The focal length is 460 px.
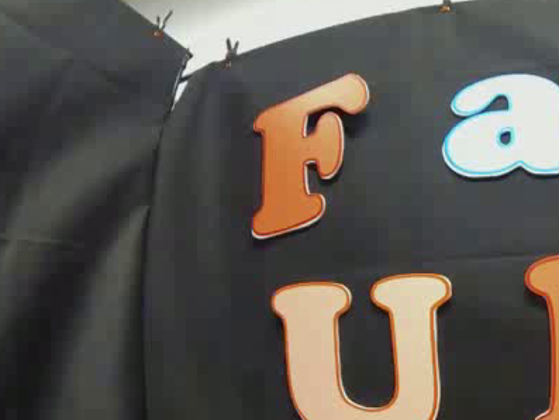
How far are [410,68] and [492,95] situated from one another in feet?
0.66

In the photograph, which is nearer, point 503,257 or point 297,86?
point 503,257

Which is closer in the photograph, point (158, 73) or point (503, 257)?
point (503, 257)

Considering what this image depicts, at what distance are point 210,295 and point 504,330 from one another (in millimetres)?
559

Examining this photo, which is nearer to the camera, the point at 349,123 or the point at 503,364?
the point at 503,364

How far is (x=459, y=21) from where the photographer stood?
87.8 cm

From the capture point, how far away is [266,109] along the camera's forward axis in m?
1.03

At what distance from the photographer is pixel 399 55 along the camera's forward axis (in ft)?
2.99

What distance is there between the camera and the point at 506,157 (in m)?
0.67

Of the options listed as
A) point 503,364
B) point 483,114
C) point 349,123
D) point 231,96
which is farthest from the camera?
point 231,96

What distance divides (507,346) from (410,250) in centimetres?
23.1

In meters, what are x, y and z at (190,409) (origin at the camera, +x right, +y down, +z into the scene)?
(-0.206, 0.413, 0.806)

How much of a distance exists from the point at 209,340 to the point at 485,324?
52.1 cm

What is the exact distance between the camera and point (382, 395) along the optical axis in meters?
0.63

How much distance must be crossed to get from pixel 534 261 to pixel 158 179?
869 mm

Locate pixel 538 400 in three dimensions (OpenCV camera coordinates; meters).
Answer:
(0.355, 0.310, 0.507)

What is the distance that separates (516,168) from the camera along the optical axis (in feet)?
2.14

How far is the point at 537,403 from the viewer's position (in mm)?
506

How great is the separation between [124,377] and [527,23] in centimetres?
114.6

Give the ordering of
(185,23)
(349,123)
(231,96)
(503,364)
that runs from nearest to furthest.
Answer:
(503,364) → (349,123) → (231,96) → (185,23)

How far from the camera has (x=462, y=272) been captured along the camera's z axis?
0.62 meters

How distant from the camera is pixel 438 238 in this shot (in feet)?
2.20

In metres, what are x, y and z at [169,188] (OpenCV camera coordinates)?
(-0.266, -0.066, 1.059)
